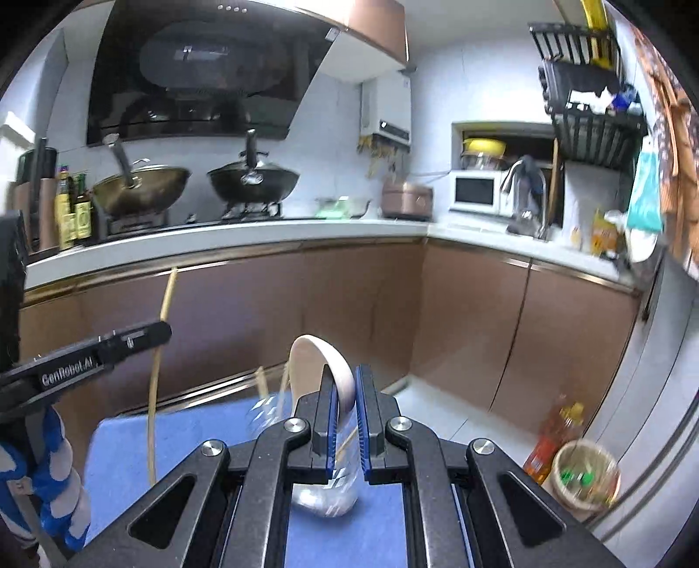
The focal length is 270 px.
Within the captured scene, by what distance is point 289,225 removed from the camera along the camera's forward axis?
62.7 centimetres

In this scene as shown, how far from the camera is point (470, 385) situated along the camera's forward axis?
1.029 metres

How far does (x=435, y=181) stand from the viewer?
4.903 ft

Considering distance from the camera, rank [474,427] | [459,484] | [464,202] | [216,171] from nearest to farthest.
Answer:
[459,484] < [216,171] < [474,427] < [464,202]

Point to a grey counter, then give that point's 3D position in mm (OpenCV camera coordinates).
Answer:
(226,232), at (-256, -155, 527)

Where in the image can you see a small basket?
[583,476]

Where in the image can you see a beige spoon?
(319, 358)

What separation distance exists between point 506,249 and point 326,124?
1.089 meters

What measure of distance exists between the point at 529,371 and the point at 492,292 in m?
0.338

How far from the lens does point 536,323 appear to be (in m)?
0.773

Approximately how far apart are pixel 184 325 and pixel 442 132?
170.7cm

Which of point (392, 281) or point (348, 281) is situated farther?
point (392, 281)

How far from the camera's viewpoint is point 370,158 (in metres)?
1.459

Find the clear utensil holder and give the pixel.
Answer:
(323, 489)

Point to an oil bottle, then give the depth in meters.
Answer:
[553, 441], 0.609 meters

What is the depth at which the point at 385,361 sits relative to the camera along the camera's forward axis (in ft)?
3.624

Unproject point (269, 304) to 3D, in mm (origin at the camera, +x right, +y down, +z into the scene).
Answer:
(-193, 1, 664)

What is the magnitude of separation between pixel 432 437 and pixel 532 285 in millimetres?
937

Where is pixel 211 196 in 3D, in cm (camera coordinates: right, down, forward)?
(-56.2, -45.3, 96.4)

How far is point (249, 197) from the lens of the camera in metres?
0.769

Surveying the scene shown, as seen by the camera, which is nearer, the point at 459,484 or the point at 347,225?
the point at 459,484

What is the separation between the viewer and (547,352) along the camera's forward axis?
74.7 centimetres
